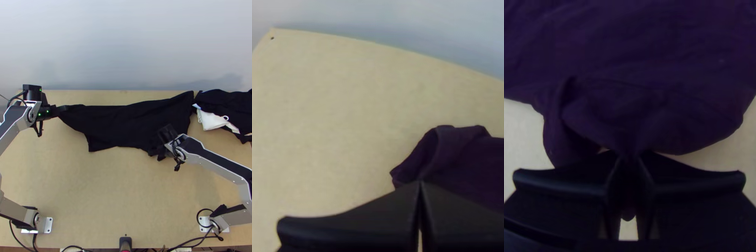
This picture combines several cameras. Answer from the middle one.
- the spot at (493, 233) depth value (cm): 3.4
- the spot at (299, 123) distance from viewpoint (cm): 26.5
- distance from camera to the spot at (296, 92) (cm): 28.5
